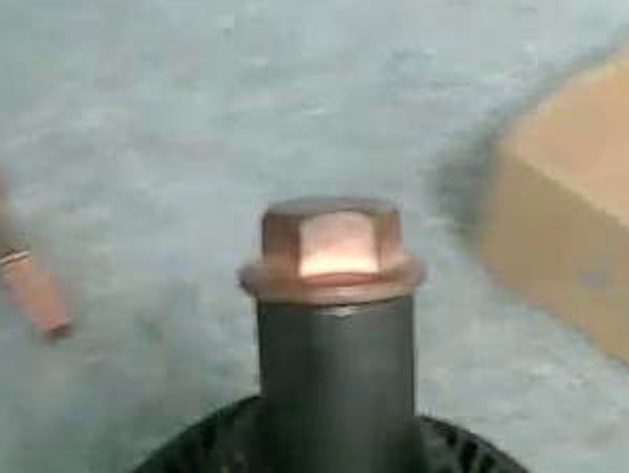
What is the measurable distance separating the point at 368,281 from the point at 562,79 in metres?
0.319

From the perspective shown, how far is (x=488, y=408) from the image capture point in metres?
0.273

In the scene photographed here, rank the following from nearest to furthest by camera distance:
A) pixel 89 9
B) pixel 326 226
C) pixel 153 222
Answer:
pixel 326 226 < pixel 153 222 < pixel 89 9

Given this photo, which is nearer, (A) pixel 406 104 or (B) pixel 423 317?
(B) pixel 423 317

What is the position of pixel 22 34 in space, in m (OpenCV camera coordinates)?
(-0.117, -0.081, 0.399)

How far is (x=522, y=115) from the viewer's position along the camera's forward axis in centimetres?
38.2

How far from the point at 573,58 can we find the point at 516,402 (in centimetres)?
19.9

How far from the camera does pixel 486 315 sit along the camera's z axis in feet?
0.983

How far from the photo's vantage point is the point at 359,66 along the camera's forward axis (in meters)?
0.399

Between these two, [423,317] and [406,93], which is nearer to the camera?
[423,317]

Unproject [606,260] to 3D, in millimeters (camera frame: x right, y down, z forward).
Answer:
(85, 7, 272)

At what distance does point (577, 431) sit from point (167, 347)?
0.400 ft

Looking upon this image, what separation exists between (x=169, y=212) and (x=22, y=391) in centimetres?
8.2

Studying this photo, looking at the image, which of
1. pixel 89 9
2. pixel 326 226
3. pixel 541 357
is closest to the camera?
pixel 326 226

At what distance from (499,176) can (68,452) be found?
146mm

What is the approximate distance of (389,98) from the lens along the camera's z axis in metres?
0.384

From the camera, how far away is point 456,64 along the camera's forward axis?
40.5 centimetres

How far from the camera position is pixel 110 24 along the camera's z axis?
1.341ft

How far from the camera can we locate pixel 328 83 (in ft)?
1.276

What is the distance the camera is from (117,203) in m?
0.328

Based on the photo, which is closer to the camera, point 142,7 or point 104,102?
point 104,102

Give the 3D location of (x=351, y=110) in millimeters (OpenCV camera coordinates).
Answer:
(15, -50, 377)

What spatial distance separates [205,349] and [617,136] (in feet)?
0.592
